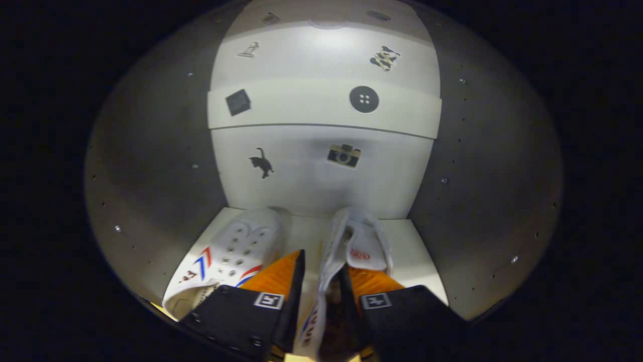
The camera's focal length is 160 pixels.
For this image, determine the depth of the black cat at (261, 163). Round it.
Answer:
23 centimetres
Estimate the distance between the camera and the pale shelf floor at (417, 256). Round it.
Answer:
18 centimetres
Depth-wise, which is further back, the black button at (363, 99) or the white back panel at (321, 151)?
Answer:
the white back panel
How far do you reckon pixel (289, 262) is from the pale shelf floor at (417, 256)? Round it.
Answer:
17 centimetres
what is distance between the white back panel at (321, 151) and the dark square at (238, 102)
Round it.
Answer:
15 centimetres
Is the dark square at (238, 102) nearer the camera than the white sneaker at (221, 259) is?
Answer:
no
